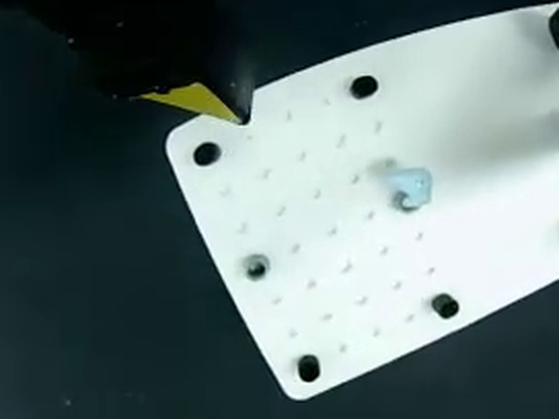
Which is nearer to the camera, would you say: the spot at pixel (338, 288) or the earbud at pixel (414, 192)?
the earbud at pixel (414, 192)
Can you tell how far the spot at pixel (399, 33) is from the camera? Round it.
roughly 21 centimetres
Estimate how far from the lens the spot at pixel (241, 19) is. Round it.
roughly 21 centimetres
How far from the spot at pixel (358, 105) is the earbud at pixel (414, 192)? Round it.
roughly 5 centimetres
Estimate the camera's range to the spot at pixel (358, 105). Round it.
roughly 21 centimetres
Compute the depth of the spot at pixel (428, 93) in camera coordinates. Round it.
roughly 21 centimetres
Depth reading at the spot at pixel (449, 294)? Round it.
roughly 22 centimetres
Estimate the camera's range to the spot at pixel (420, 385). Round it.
roughly 23 centimetres
